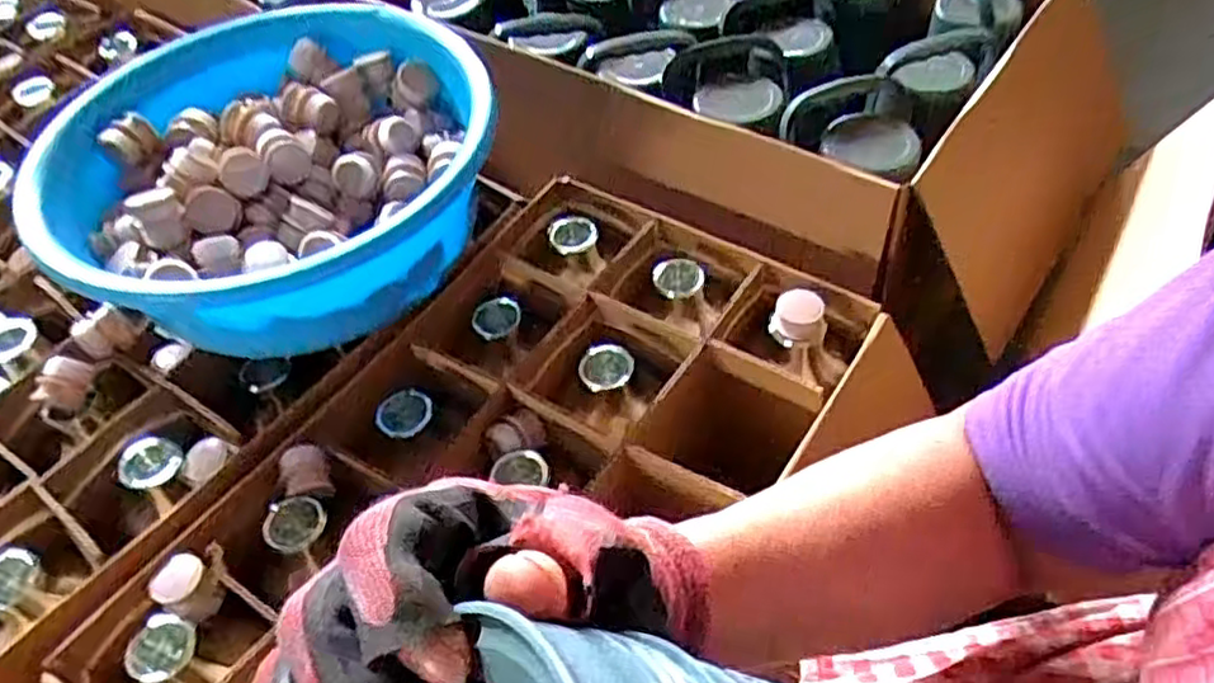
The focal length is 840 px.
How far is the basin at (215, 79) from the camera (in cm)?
74.3
